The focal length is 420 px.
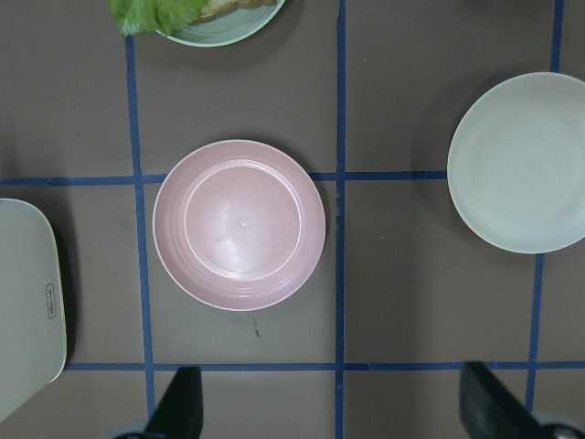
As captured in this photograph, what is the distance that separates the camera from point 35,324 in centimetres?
46.3

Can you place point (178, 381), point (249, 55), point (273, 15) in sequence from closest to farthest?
1. point (178, 381)
2. point (273, 15)
3. point (249, 55)

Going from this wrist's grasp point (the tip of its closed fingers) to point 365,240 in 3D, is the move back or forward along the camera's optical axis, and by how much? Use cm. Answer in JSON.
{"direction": "forward", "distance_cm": 35.5}

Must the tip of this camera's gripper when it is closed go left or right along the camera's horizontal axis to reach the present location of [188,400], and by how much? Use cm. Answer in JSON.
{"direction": "left", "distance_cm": 4.5}

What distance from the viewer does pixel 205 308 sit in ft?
1.746

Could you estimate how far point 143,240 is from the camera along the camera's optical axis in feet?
1.711

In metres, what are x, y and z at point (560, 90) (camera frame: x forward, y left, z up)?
(0.467, -0.294, 0.145)

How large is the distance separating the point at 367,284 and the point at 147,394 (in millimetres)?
317

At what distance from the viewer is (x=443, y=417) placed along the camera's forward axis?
0.544 m

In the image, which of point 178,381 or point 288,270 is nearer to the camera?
point 178,381

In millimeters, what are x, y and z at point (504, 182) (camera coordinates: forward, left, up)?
(494, -244, 45)

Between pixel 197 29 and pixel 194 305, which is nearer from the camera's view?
pixel 197 29

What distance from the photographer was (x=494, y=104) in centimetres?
47.3

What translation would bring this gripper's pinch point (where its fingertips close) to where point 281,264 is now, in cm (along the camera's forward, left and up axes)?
(35.3, 2.8, 0.5)

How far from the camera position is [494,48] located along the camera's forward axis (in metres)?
0.481

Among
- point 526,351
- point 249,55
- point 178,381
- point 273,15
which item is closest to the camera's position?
point 178,381

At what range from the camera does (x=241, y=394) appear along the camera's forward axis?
0.546 metres

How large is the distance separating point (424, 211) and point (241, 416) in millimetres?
349

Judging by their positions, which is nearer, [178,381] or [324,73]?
[178,381]

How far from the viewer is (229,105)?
496 millimetres

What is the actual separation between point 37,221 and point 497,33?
0.567 m

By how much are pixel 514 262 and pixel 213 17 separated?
45.2 centimetres

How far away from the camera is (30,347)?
0.455 metres

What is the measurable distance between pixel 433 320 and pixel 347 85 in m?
0.304

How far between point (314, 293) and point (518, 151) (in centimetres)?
29.1

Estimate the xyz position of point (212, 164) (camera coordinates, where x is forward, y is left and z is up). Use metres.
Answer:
(0.493, 0.096, 0.066)

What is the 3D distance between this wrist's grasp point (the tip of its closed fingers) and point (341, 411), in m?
0.431
